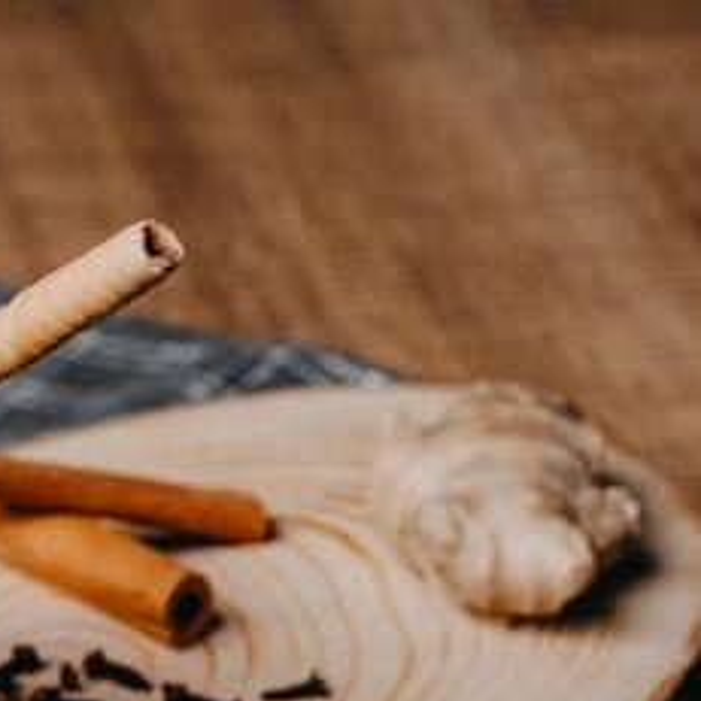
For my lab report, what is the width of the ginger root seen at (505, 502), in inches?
1.8 in
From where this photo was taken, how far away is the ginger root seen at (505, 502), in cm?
87.5 cm from the camera.
